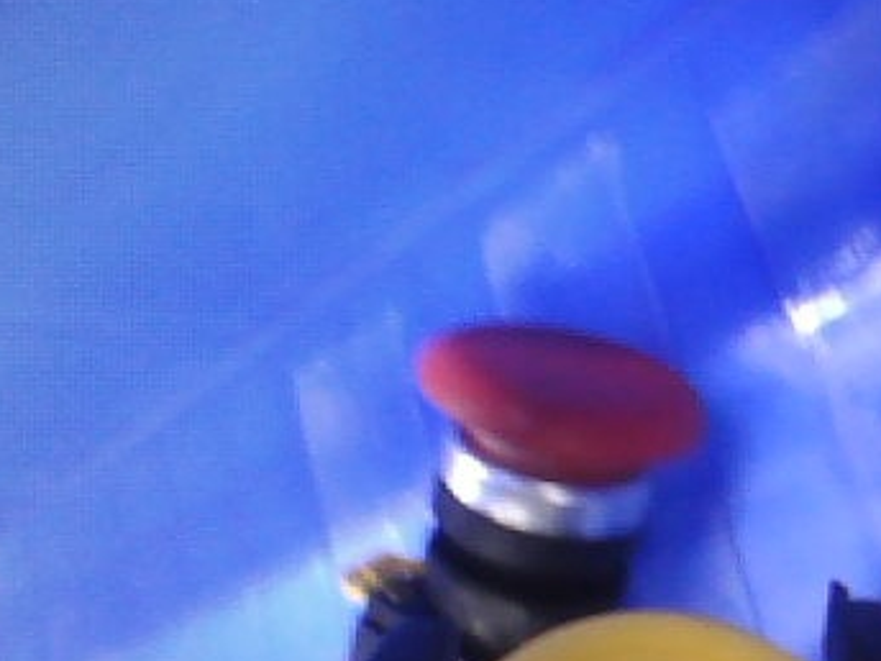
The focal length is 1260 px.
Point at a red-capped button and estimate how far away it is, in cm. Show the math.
Pixel: (557, 403)
Opposite edges: (420, 381), (703, 428)
Apparent span = sqrt((703 - 420)**2 + (428 - 381)**2) = 287 px
Actual span ~ 3.8 cm
Depth = focal length * actual span / apparent span = 1260 * 3.8 / 287 = 16.7 cm
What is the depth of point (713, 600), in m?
0.181
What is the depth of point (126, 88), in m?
0.163
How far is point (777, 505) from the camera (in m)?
0.175
